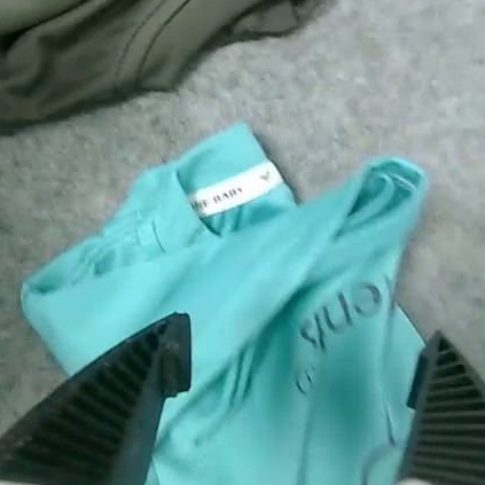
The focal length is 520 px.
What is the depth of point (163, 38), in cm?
21.2
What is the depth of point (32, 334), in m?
0.215
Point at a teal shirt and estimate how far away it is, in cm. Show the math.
Pixel: (224, 217)
Edges: (29, 320), (410, 325)
Apparent span = √((410 - 29)² + (325 - 320)²) = 381 px
Actual span ≈ 15.6 cm
Distance from the camera = focal length × actual span / apparent span = 520 × 15.6 / 381 = 21.3 cm
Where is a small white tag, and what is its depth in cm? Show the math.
Pixel: (236, 190)
Edges: (194, 208), (278, 172)
Apparent span = √((278 - 194)² + (208 - 172)²) = 91 px
Actual span ≈ 3.7 cm
Distance from the camera = focal length × actual span / apparent span = 520 × 3.7 / 91 = 21.1 cm
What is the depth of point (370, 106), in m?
0.233
